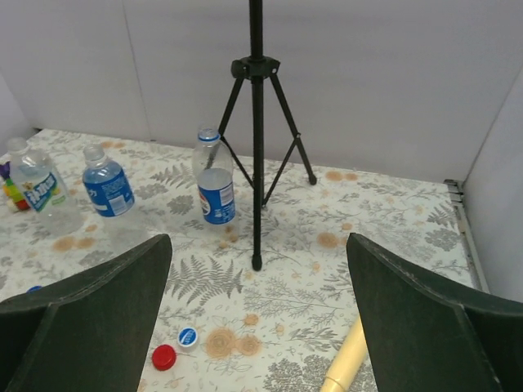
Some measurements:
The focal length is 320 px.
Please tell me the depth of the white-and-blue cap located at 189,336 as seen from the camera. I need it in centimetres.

About 45.0 cm

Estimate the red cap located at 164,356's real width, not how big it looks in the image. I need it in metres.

About 0.033 m

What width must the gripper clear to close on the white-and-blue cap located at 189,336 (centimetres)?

About 2.9 cm

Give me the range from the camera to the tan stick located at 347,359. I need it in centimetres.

About 41.0 cm

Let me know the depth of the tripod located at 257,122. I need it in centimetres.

About 47.6 cm

